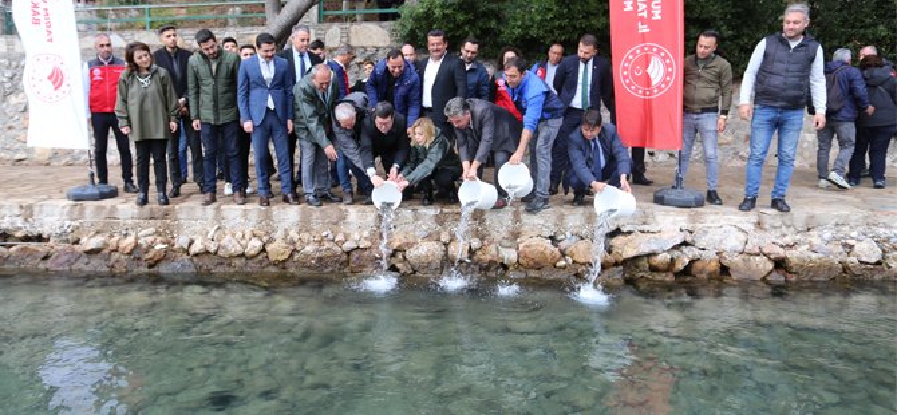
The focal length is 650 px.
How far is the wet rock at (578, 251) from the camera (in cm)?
629.3
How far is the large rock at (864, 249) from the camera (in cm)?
607.4
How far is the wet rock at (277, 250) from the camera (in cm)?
654.3
